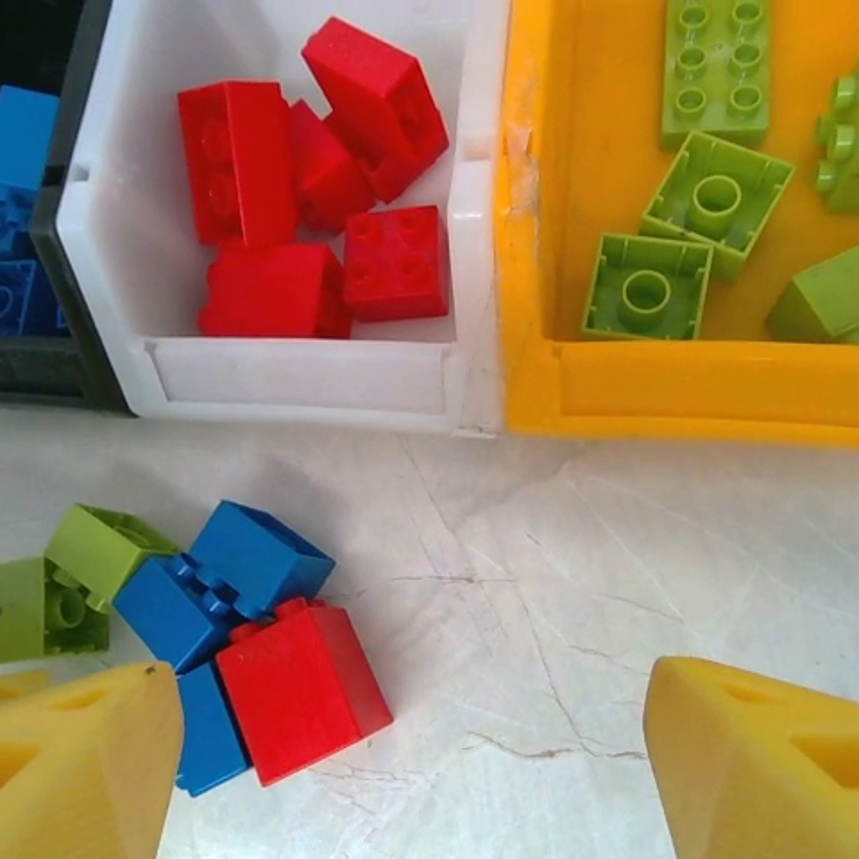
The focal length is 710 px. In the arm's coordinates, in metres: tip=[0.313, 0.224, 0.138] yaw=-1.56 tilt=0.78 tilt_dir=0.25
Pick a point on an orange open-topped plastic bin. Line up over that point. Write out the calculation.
Orange open-topped plastic bin: at (584, 165)
Going straight down, the gripper lands at: (510, 668)
Error right in the picture ≈ 0.036 m
Error up in the picture ≈ 0.163 m
Picture right, in the arm's axes = (cos(yaw), sin(yaw)) = (cos(-1.56), sin(-1.56)) = (0.011, -1.000)
Picture up, in the arm's axes = (-sin(yaw), cos(yaw)) = (1.000, 0.011)
Move = error right · picture right + error up · picture up = 0.036 · (0.011, -1.000) + 0.163 · (1.000, 0.011) = (0.163, -0.034) m
New position = tip + move = (0.313, 0.224) + (0.163, -0.034) = (0.476, 0.190) m
Length of the move = √(0.163² + (-0.034)²) = 0.167 m
Lined up before the move (within 0.02 m)? 0.167 ≥ 0.02, so no
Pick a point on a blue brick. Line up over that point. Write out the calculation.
Blue brick: at (215, 756)
Going straight down, the gripper lands at: (510, 668)
Error right in the picture ≈ -0.079 m
Error up in the picture ≈ -0.021 m
Picture right, in the arm's axes = (cos(yaw), sin(yaw)) = (cos(-1.56), sin(-1.56)) = (0.011, -1.000)
Picture up, in the arm's axes = (-sin(yaw), cos(yaw)) = (1.000, 0.011)
Move = error right · picture right + error up · picture up = -0.079 · (0.011, -1.000) + (-0.021) · (1.000, 0.011) = (-0.022, 0.079) m
New position = tip + move = (0.313, 0.224) + (-0.022, 0.079) = (0.291, 0.303) m
Length of the move = √((-0.022)² + 0.079²) = 0.082 m
Lined up before the move (within 0.02 m)? 0.082 ≥ 0.02, so no
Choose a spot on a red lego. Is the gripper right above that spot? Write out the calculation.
Red lego: at (306, 698)
Going straight down, the gripper lands at: (510, 668)
Error right in the picture ≈ -0.052 m
Error up in the picture ≈ -0.006 m
Picture right, in the arm's axes = (cos(yaw), sin(yaw)) = (cos(-1.56), sin(-1.56)) = (0.011, -1.000)
Picture up, in the arm's axes = (-sin(yaw), cos(yaw)) = (1.000, 0.011)
Move = error right · picture right + error up · picture up = -0.052 · (0.011, -1.000) + (-0.006) · (1.000, 0.011) = (-0.007, 0.052) m
New position = tip + move = (0.313, 0.224) + (-0.007, 0.052) = (0.306, 0.276) m
Length of the move = √((-0.007)² + 0.052²) = 0.052 m
Lined up (within 0.02 m)? 0.052 ≥ 0.02, so no
